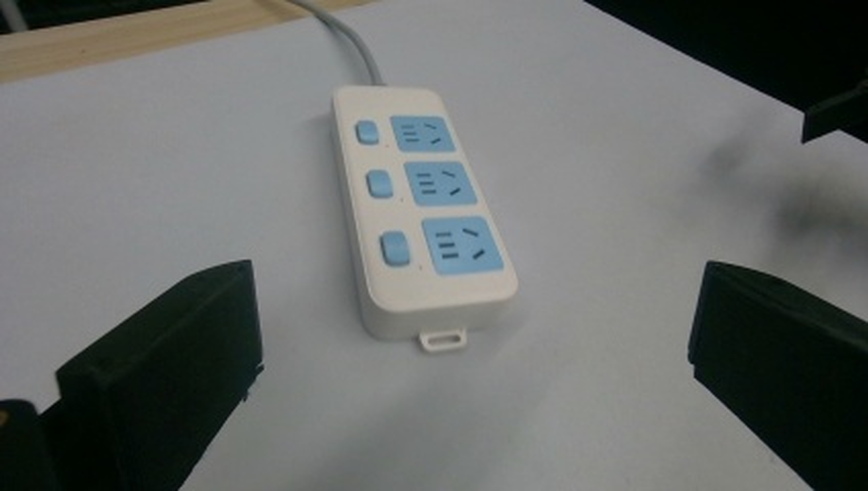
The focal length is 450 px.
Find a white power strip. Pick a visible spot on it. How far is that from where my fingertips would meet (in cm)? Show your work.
Where the fingertips would meet: pixel (472, 275), depth ~ 11.4 cm
White power strip: pixel (435, 273), depth ~ 20.4 cm
Forward = object depth - fingertip depth = 20.4 - 11.4 = 9.0 cm
Right of the fingertips ~ -0.9 cm
Down from the fingertips ~ 0.5 cm
Total distance = sqrt(forward**2 + right**2 + down**2) = sqrt(9.0**2 + (-0.9)**2 + 0.5**2) = 9.1 cm
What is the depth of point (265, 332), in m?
0.200
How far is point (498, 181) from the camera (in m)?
0.298
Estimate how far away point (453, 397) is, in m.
0.199
